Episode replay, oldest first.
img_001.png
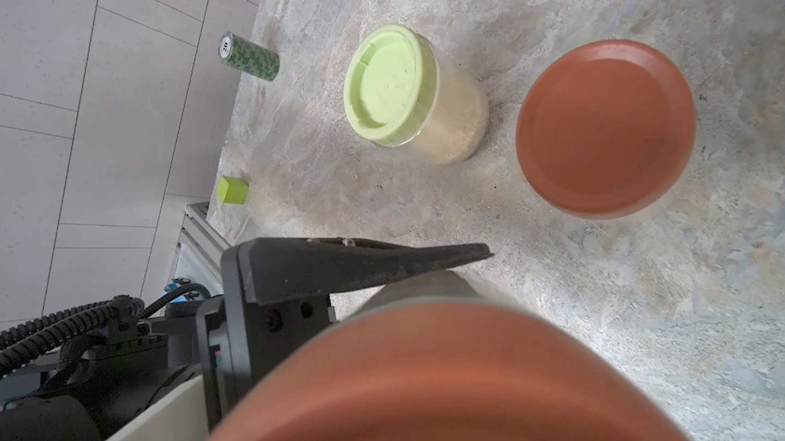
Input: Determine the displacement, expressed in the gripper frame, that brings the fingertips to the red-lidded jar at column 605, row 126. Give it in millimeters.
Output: Right: 82 mm, up: 43 mm, forward: 117 mm.
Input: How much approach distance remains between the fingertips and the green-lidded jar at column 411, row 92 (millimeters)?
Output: Approx. 197 mm.
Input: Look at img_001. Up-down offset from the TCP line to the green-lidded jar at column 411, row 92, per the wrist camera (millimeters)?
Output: Up: 44 mm.
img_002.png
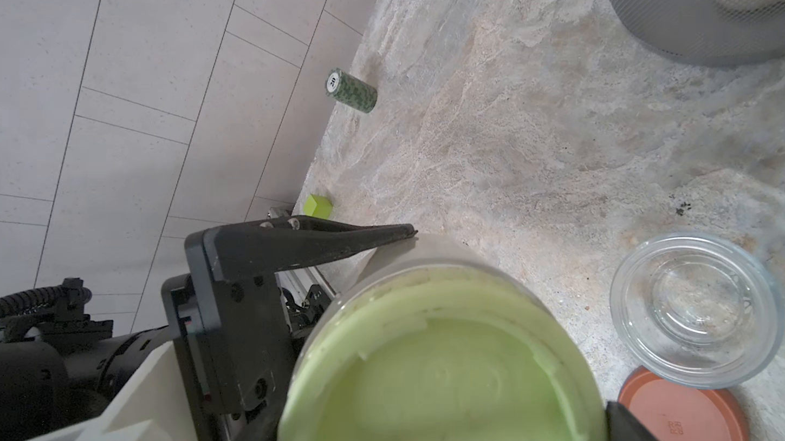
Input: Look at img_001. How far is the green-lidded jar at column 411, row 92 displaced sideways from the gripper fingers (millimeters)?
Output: Left: 20 mm.
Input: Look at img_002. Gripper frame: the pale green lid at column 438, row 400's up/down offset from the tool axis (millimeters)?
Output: Up: 4 mm.
